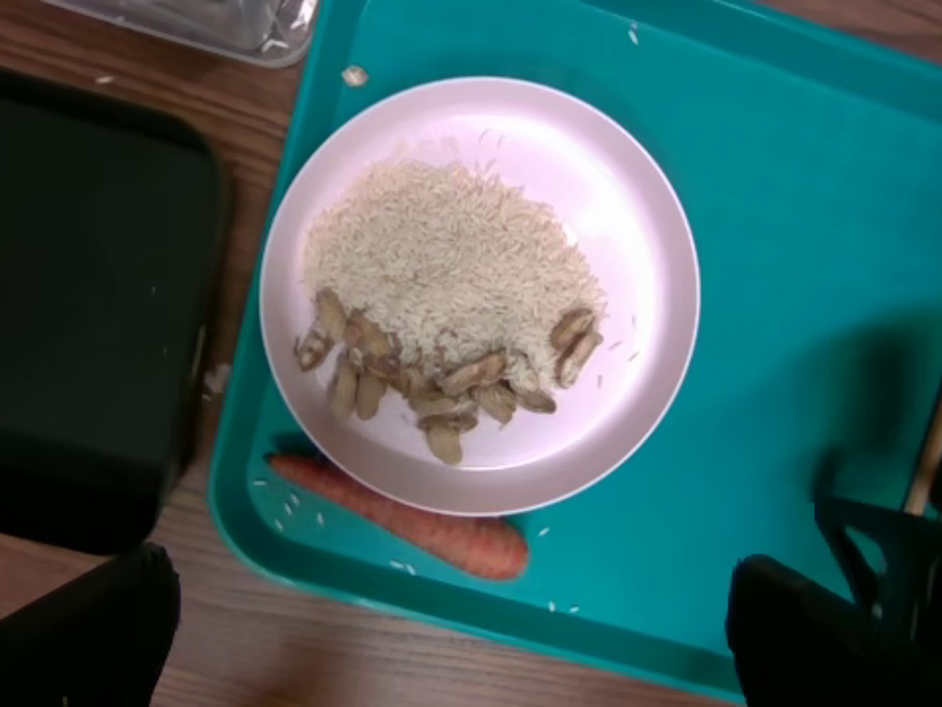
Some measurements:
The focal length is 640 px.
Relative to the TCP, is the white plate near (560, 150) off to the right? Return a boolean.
true
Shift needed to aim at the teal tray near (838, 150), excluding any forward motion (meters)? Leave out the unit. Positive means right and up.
(0.17, 0.03)
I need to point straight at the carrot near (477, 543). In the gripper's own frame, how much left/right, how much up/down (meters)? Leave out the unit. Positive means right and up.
(0.01, -0.13)
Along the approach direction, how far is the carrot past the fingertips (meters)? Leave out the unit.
0.15
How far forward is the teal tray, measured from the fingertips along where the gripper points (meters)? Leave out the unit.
0.22
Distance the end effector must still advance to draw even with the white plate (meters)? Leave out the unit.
0.21
